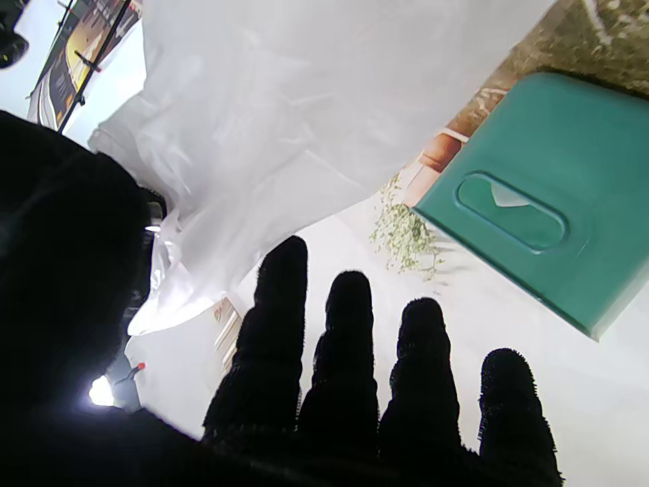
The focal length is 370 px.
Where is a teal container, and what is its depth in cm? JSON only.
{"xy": [569, 191], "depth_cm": 23.9}
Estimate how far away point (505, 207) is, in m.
0.257
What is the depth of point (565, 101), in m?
0.260
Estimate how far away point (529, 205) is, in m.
0.249
